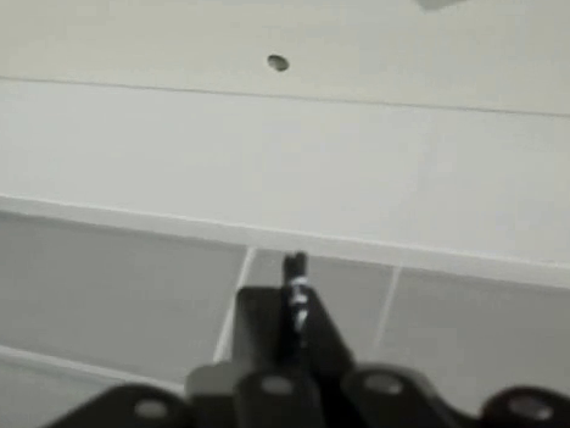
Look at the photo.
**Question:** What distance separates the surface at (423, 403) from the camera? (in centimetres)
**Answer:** 12.9 cm

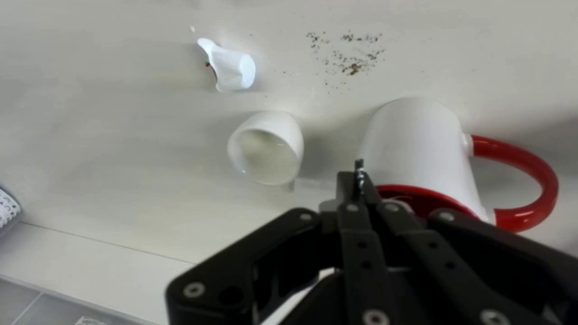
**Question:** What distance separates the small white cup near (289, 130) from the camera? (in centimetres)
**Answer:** 26.7 cm

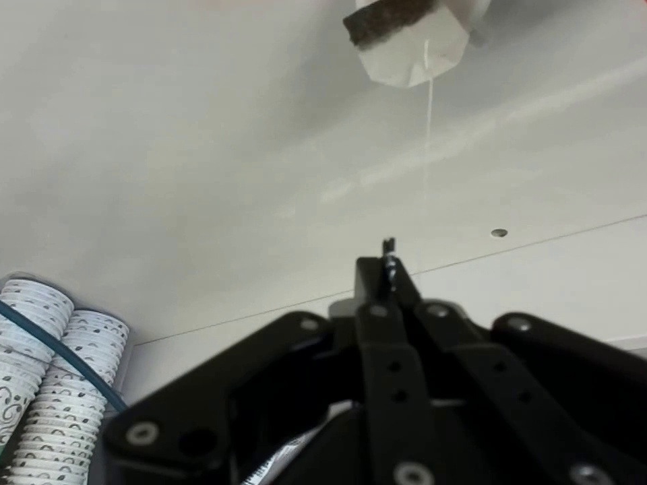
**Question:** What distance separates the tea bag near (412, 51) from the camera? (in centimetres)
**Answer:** 25.9 cm

